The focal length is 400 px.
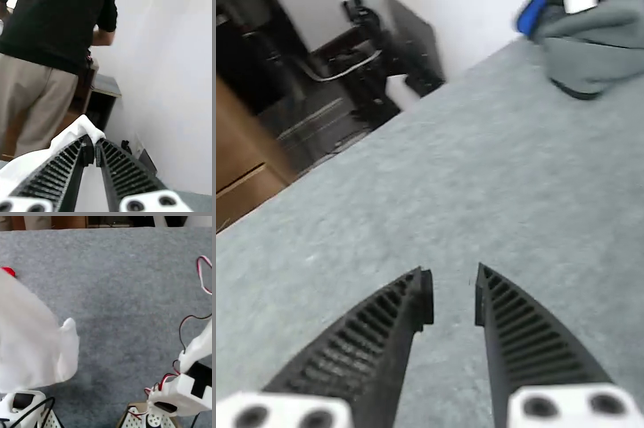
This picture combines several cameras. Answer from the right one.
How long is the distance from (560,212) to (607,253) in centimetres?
5.6

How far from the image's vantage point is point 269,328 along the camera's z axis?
43.3 centimetres

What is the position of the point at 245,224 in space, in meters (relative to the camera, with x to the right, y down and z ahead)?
(-0.221, 0.012, 0.500)

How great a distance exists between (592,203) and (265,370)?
1.178 feet

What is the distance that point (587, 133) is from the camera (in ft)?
1.314

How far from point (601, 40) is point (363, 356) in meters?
0.453

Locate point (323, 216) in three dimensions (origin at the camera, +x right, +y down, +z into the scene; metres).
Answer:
(-0.121, 0.002, 0.466)

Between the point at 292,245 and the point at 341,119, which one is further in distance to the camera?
the point at 341,119

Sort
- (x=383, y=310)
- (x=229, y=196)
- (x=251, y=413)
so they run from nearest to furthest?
(x=251, y=413), (x=383, y=310), (x=229, y=196)

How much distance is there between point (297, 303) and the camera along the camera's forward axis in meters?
0.433

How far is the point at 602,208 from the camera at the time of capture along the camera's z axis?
367 millimetres

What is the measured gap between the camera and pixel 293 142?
1.368 m

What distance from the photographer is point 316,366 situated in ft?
0.294

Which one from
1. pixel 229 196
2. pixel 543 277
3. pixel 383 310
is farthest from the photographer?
pixel 229 196

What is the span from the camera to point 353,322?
0.341ft

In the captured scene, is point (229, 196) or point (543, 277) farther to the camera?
point (229, 196)

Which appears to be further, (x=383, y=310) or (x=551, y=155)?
(x=551, y=155)

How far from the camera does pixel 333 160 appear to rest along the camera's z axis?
1.626 ft

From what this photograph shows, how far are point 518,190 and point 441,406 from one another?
0.210m

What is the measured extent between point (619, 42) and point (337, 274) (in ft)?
1.273

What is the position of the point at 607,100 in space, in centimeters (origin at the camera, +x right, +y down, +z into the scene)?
(18.2, -11.5, 40.6)

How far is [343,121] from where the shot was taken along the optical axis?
1.328m

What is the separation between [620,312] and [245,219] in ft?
1.393
